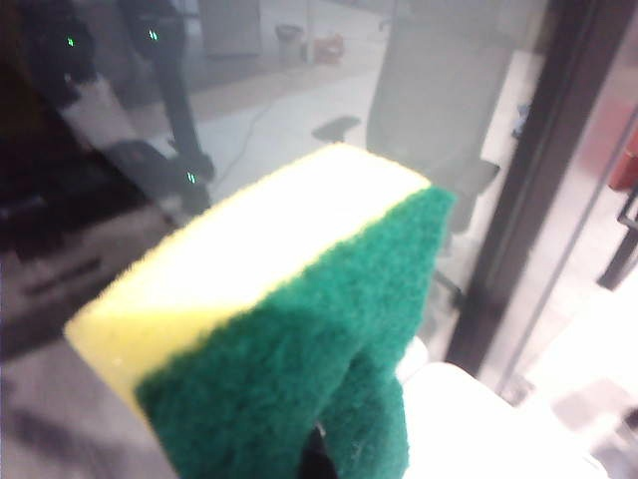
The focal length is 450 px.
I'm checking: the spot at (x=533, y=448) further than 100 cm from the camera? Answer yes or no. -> no
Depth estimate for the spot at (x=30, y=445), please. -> 61.6 cm
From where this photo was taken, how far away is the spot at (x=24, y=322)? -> 77.0 cm
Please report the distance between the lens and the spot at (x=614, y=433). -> 149.1 cm
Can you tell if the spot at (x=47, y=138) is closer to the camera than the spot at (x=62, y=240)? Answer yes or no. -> no
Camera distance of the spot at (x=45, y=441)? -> 62.2 cm
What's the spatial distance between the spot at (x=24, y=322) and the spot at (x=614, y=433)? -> 170.2 cm
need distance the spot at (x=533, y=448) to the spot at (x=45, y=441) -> 68.4 cm
